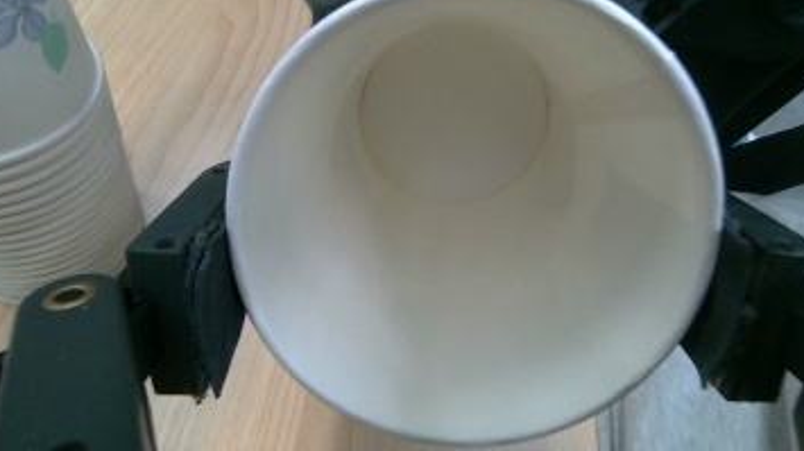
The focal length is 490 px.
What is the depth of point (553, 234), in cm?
10.1
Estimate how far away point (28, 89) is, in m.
0.135
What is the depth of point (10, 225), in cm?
16.0
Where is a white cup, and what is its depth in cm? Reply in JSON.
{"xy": [476, 175], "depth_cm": 12.4}
